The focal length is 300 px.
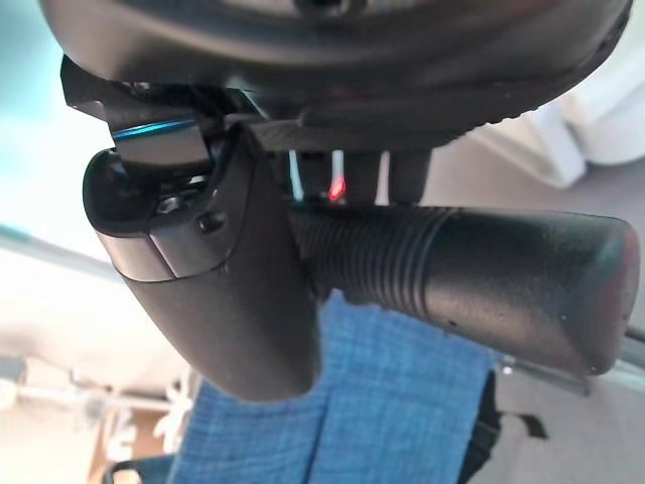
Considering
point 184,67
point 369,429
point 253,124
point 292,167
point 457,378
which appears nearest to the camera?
point 184,67

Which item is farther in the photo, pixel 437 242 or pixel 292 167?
pixel 292 167

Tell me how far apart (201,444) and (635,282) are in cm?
18.4

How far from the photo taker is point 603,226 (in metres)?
0.057

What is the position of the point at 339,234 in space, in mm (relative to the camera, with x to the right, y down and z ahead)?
(5, -5, 87)

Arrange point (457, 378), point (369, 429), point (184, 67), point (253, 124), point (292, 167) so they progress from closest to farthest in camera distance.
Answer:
point (184, 67)
point (253, 124)
point (292, 167)
point (369, 429)
point (457, 378)

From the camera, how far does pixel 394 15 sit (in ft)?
0.125

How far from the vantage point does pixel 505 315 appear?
61mm

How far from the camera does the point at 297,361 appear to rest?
80 mm

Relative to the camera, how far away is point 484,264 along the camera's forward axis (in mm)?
64

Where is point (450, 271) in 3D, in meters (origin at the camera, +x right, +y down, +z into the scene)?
(0.029, 0.004, 0.067)

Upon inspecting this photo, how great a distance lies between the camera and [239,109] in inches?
2.43

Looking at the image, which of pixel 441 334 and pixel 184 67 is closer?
pixel 184 67

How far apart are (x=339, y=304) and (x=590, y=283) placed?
0.540 feet

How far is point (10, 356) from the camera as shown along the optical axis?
1323 millimetres

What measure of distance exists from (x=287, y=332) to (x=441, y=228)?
0.045m

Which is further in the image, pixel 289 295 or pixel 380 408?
pixel 380 408

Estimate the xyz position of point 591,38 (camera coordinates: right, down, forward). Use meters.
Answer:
(0.039, -0.031, 0.042)

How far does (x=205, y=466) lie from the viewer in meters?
0.157

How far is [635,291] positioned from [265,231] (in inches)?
3.21

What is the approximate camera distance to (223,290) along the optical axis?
0.061 metres

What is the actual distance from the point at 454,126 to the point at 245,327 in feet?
0.196
